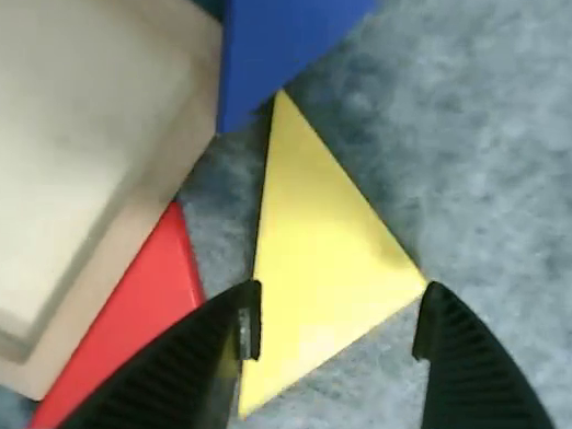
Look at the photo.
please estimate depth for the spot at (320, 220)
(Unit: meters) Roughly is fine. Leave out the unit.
0.13
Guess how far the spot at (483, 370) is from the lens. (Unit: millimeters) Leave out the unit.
92
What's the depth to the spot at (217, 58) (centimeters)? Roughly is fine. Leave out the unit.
12
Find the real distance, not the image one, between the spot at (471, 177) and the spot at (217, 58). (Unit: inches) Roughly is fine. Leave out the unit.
3
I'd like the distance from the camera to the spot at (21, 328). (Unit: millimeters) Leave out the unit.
147
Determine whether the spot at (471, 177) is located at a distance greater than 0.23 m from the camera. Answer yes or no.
No.
